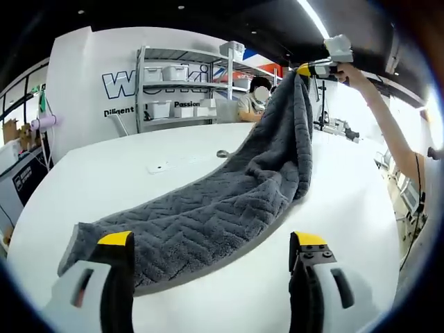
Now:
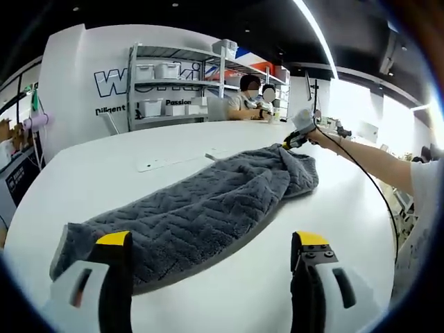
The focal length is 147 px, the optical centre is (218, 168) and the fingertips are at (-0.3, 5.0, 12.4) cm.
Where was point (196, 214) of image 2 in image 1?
[208, 216]
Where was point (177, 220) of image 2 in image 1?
[190, 222]
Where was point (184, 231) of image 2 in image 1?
[196, 233]
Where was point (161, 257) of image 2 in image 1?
[173, 258]
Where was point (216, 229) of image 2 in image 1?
[228, 232]
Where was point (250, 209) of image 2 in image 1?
[261, 212]
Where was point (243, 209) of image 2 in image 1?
[254, 212]
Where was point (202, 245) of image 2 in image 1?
[214, 247]
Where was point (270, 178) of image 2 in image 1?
[280, 182]
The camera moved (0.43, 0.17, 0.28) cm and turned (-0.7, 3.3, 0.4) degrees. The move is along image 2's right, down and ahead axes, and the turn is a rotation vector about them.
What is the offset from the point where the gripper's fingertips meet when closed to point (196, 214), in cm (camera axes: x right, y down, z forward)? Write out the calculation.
Match in image 1: (208, 216)
Lens distortion: small
Without the rotation = (208, 216) rotated by (0.7, -3.3, -0.4) degrees = (200, 214)
Shift in x = 200 - 196 = 4 px, too small to triangulate
Depth ~ 16.5 cm
Right of the camera ~ -2.5 cm
Down from the camera ~ 5.5 cm
From the fingertips = (right, down, depth) - fingertips = (-2.5, 5.5, 16.5) - (-0.3, 5.0, 12.4) = (-2.2, 0.5, 4.1) cm
Between the fingers? no
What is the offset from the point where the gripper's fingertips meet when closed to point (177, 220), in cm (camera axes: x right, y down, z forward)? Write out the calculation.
Match in image 1: (190, 222)
Lens distortion: small
Without the rotation = (190, 222) rotated by (0.7, -3.3, -0.4) degrees = (182, 221)
Shift in x = 182 - 177 = 5 px, too small to triangulate
Depth ~ 15.4 cm
Right of the camera ~ -4.6 cm
Down from the camera ~ 6.0 cm
From the fingertips = (right, down, depth) - fingertips = (-4.6, 6.0, 15.4) - (-0.3, 5.0, 12.4) = (-4.3, 1.0, 3.0) cm
Between the fingers? no
